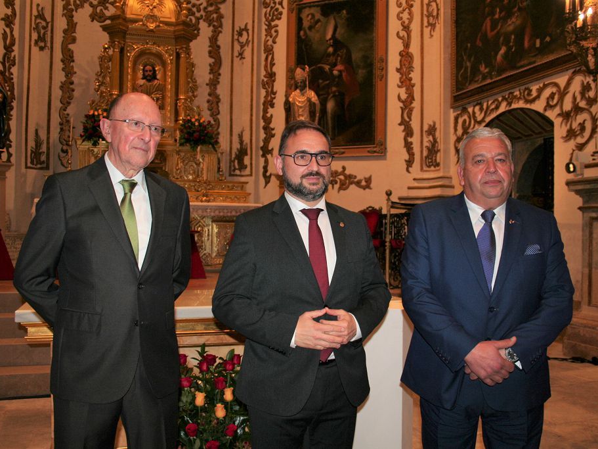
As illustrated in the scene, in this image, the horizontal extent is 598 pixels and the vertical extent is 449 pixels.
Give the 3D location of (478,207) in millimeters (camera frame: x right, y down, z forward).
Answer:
(705, -67, 2253)

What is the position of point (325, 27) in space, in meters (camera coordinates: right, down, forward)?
(0.48, -3.56, 10.39)

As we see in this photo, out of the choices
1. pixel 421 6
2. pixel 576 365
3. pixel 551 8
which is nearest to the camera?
pixel 576 365

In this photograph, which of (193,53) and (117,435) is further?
(193,53)

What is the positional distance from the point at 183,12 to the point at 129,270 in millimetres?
8909

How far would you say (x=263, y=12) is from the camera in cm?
1119

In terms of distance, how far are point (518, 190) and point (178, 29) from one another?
20.2ft

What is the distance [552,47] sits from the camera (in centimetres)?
676

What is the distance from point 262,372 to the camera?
196 centimetres

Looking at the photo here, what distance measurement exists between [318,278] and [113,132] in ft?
2.95

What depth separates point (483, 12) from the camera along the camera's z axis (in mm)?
8170

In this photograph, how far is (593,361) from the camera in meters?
5.37

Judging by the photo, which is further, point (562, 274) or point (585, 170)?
point (585, 170)

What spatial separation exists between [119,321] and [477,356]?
1.23 m

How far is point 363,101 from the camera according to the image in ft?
33.2

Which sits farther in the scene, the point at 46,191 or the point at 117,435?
the point at 117,435

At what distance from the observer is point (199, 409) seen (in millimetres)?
2561

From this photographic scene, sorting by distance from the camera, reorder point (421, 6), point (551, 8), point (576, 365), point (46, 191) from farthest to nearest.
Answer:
point (421, 6), point (551, 8), point (576, 365), point (46, 191)

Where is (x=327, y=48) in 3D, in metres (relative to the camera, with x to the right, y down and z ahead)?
(0.52, -3.19, 10.38)

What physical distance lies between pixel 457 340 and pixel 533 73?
6.05 meters

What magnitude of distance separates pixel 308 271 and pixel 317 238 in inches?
5.5

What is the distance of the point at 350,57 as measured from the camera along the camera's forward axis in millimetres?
10234

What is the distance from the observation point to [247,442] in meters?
2.53
